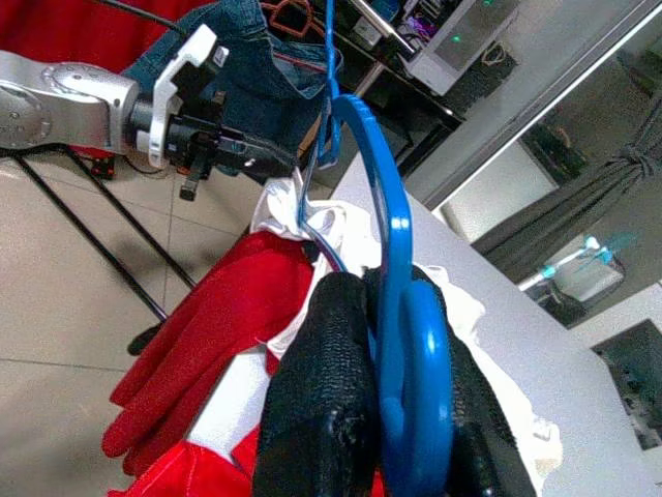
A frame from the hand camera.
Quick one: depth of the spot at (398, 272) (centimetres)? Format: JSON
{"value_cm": 6.4}

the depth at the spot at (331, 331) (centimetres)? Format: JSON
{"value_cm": 6.8}

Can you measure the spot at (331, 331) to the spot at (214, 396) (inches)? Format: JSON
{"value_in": 12.4}

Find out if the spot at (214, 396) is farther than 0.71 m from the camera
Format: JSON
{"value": false}

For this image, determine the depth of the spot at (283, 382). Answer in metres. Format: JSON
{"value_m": 0.064}

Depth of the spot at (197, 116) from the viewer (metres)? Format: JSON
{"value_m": 0.355}

